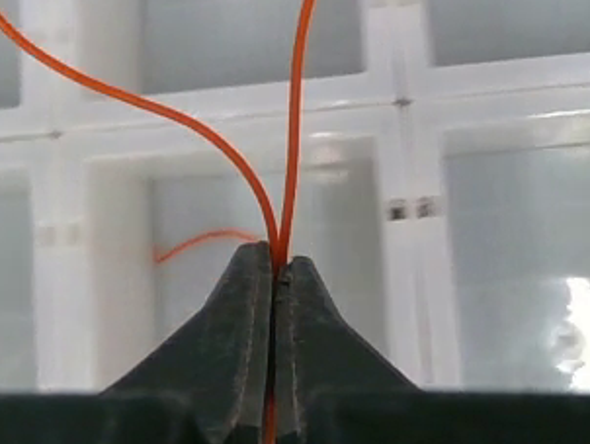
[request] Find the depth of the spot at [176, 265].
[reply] I'd estimate 33.5 cm.
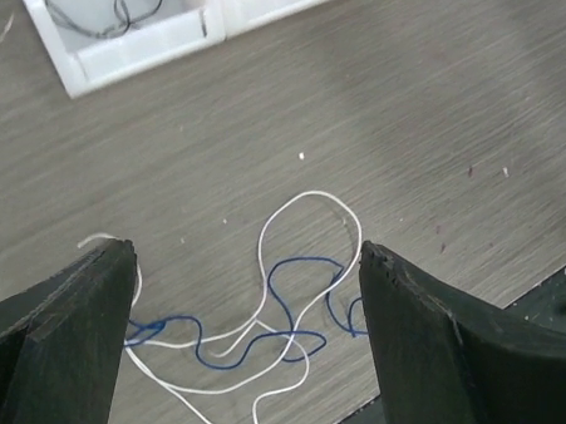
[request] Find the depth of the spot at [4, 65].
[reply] I'd estimate 34.2 cm.
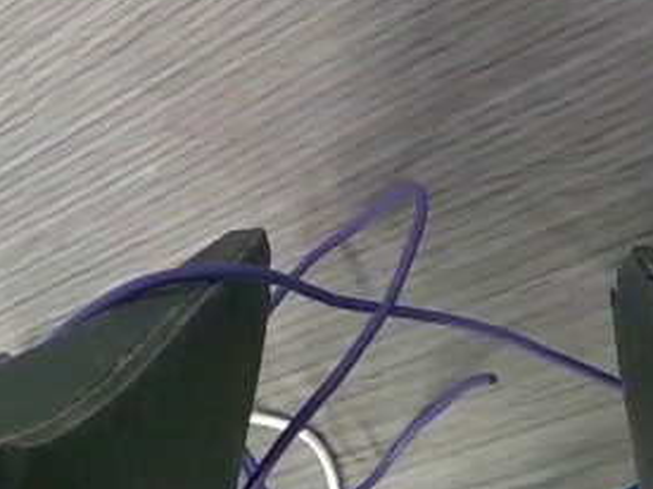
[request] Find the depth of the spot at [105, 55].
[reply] I'd estimate 17.9 cm.
